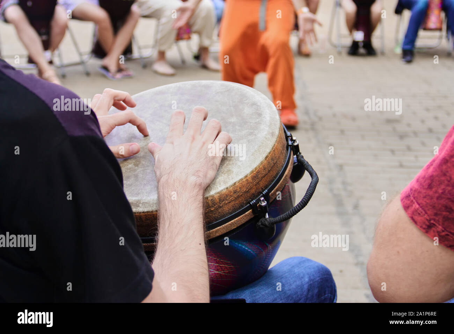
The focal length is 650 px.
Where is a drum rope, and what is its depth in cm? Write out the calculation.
Position in the image: (301, 203)
Opposite edges: (266, 226), (314, 171)
Size in pixels = sqrt((314 - 266)**2 + (226 - 171)**2) = 73 px
Physical size ~ 14.1 cm
Depth = focal length * physical size / size in pixels = 650 * 14.1 / 73 = 125.5 cm
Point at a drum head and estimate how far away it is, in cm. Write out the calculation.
Position in the image: (234, 165)
Opposite edges: (108, 143), (283, 135)
Size in pixels = sqrt((283 - 108)**2 + (143 - 135)**2) = 175 px
Physical size ~ 35.4 cm
Depth = focal length * physical size / size in pixels = 650 * 35.4 / 175 = 131.5 cm
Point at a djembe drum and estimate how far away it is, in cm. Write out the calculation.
Position in the image: (233, 182)
Opposite edges: (169, 84), (271, 261)
Size in pixels = sqrt((271 - 169)**2 + (261 - 84)**2) = 204 px
Physical size ~ 39.7 cm
Depth = focal length * physical size / size in pixels = 650 * 39.7 / 204 = 126.5 cm
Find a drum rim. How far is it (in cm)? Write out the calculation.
Position in the image: (246, 206)
Opposite edges: (144, 244), (293, 155)
Size in pixels = sqrt((293 - 144)**2 + (244 - 155)**2) = 174 px
Physical size ~ 32.3 cm
Depth = focal length * physical size / size in pixels = 650 * 32.3 / 174 = 120.7 cm
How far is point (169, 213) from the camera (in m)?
1.114
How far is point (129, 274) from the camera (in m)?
0.919
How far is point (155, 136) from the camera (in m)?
1.362
